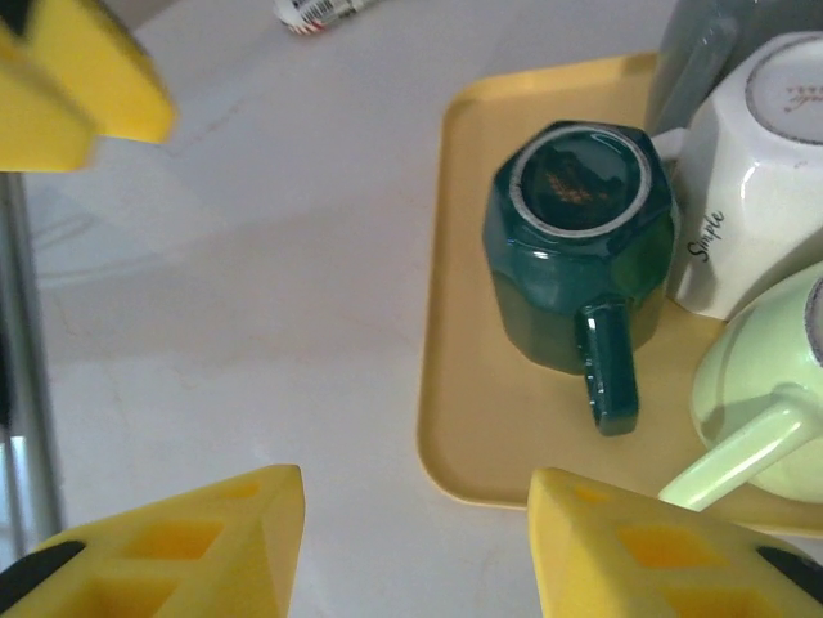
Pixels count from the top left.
If I push the white mug at pixel [759, 168] from its right side, will it move away from the centre or toward the centre of the photo? Answer in JSON.
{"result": "toward the centre"}
If the dark green mug at pixel [579, 238] and the white mug at pixel [759, 168] were both pushed rightward across the camera's view, which of the dark green mug at pixel [579, 238] or the white mug at pixel [759, 168] would be in the lead? Answer in JSON.
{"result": "the white mug"}
